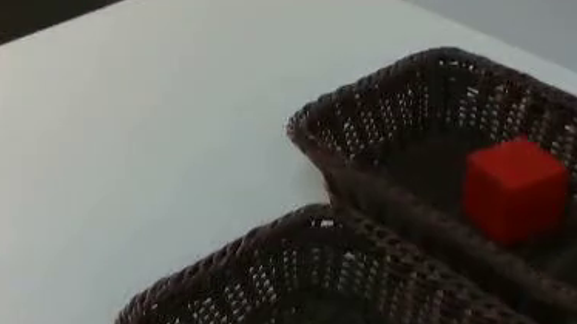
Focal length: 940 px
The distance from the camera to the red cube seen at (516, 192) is 63 centimetres.
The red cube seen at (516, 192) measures 7 centimetres across.
